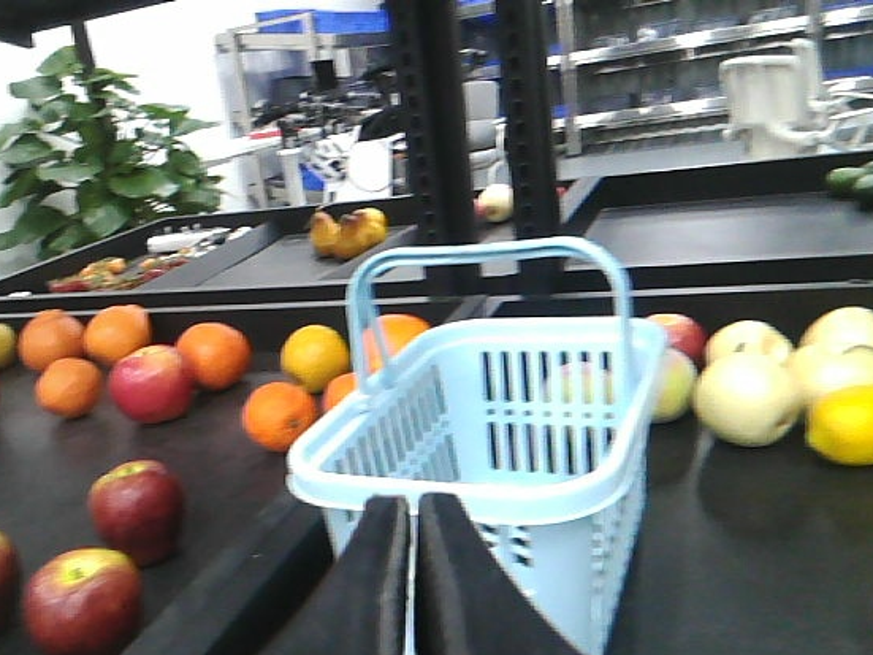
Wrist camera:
**Question:** Determine whether the basket located at 517,416 or the brighter red apple located at 151,379 is closer to the camera.
**Answer:** the basket

**Question:** What width must the gripper clear to close on the brighter red apple located at 151,379? No need to be exact.
**Answer:** 92 mm

**Question:** At what distance from the camera does the lemon located at 859,424 appear? No need to be exact.
**Answer:** 620 mm

